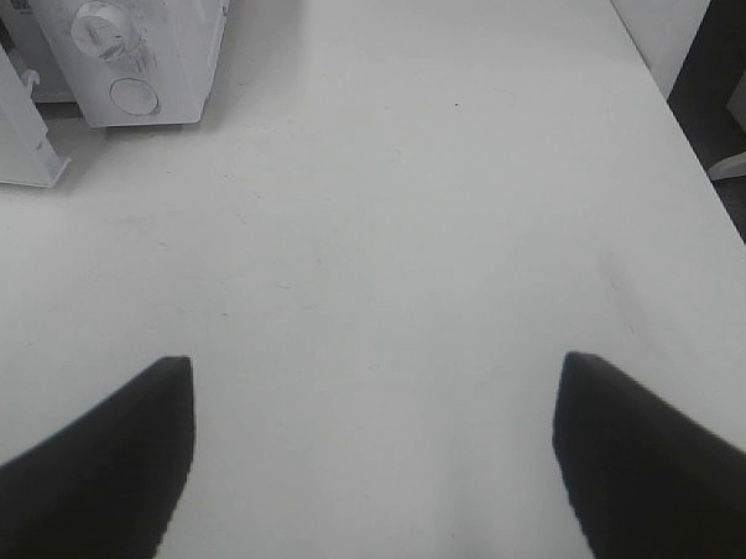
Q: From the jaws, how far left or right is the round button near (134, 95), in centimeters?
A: 18.1 centimeters to the left.
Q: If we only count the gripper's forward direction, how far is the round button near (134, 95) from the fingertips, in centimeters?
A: ~39.9 centimeters.
